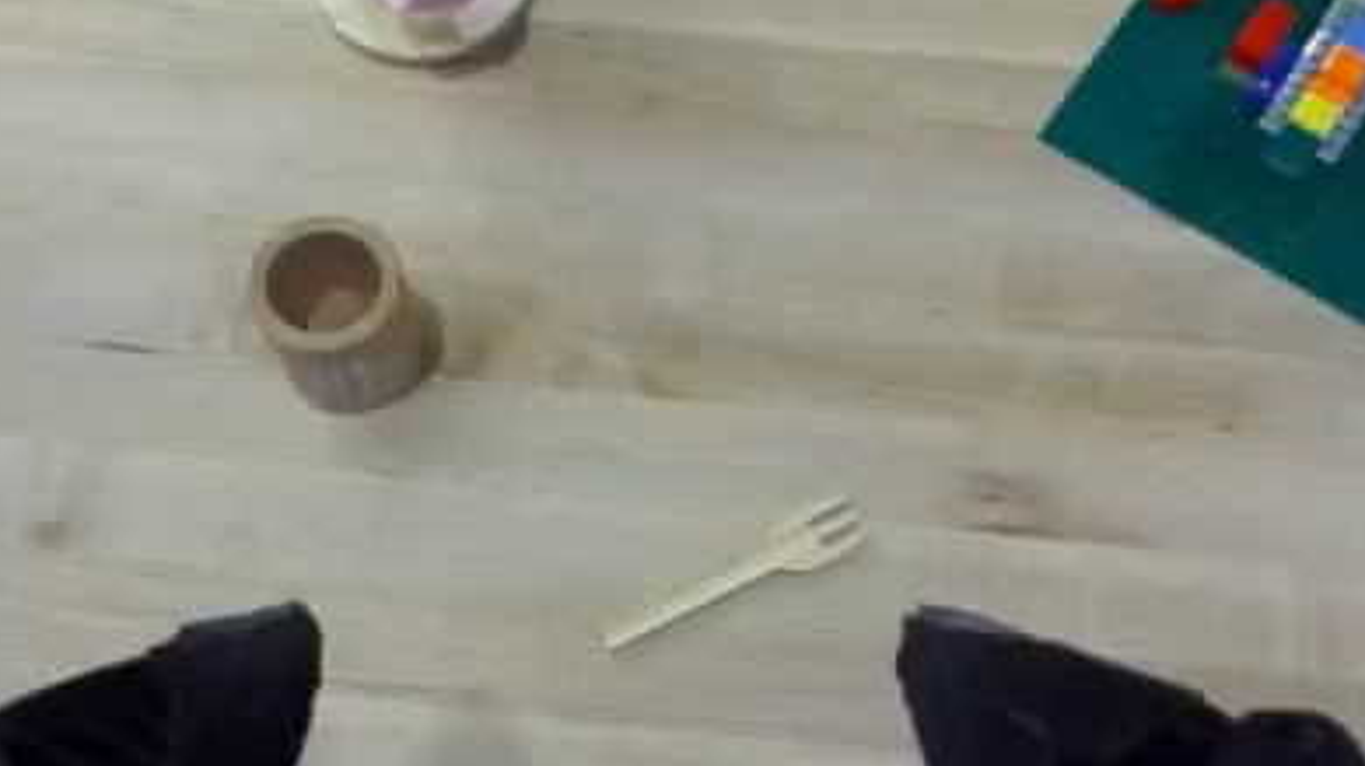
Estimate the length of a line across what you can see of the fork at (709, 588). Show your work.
Actual size ≈ 11.4 cm
Edges: (602, 642), (859, 514)
Apparent size = √((859 - 602)² + (642 - 514)²) = 287 px
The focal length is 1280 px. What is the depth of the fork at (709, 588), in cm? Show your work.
Depth = focal length · actual size / apparent size = 1280 · 11.4 / 287 = 50.8 cm
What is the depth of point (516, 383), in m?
0.528
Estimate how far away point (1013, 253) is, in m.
0.547
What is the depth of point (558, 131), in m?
0.567
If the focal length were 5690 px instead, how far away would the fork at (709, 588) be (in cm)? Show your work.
Depth = focal length · actual size / apparent size = 5690 · 11.4 / 287 = 226.0 cm
